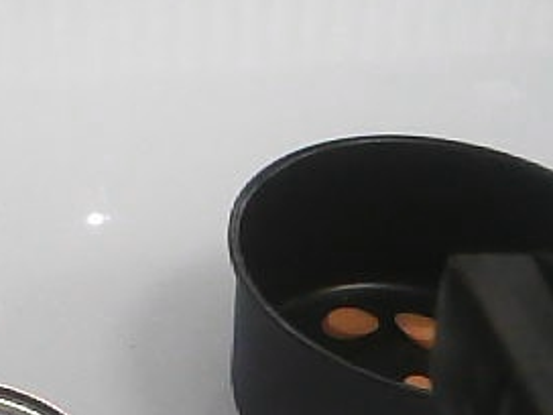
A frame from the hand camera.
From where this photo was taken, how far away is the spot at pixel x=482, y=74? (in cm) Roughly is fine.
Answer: 74 cm.
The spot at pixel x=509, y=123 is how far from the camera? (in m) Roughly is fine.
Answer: 0.69 m.
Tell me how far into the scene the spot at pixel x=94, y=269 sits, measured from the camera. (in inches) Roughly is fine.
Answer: 21 in.
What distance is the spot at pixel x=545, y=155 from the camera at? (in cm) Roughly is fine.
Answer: 66 cm.
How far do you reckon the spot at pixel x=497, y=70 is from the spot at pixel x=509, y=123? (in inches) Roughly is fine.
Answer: 3 in.
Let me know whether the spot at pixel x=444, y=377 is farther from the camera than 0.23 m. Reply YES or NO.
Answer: NO.
